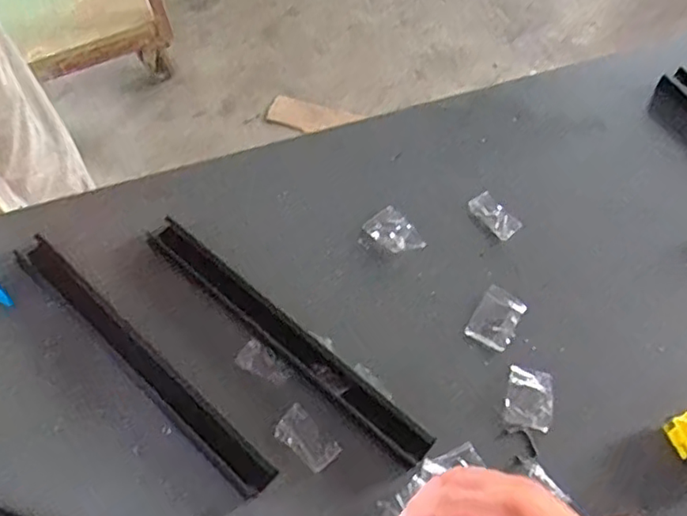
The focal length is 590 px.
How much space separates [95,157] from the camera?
1.75 meters

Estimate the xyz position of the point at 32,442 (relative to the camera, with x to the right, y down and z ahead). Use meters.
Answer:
(-0.313, 0.184, 0.595)

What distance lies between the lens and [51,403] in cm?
61.7

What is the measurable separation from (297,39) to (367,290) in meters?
1.53

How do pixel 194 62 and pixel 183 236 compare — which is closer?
pixel 183 236

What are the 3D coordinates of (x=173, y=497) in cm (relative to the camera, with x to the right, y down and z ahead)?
(-16.4, 23.0, 57.1)

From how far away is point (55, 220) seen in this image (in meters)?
0.72

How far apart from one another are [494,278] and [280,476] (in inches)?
13.07

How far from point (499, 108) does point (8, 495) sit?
723mm

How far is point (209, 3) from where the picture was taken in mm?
2108

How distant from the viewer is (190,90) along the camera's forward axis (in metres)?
1.85

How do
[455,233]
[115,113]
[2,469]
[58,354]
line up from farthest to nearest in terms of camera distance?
[115,113] → [455,233] → [58,354] → [2,469]

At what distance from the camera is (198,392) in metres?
0.61

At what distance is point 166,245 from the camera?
0.70 metres

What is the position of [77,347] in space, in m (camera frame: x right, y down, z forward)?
(-0.288, 0.097, 0.643)

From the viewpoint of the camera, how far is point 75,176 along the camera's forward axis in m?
1.32

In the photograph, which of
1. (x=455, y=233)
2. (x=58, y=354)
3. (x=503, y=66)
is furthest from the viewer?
(x=503, y=66)

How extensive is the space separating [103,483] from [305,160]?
0.43 meters

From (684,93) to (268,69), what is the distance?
1.38 metres

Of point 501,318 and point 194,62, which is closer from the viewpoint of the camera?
point 501,318

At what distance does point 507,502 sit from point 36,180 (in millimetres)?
1172

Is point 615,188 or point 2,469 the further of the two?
point 615,188

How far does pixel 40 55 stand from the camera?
157.6 centimetres
